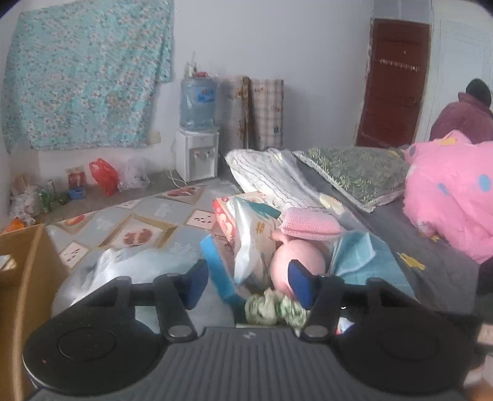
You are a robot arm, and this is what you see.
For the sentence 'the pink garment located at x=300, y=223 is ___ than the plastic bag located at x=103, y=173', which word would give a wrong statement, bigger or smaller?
bigger
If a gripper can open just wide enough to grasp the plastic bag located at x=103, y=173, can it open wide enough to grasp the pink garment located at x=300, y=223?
yes
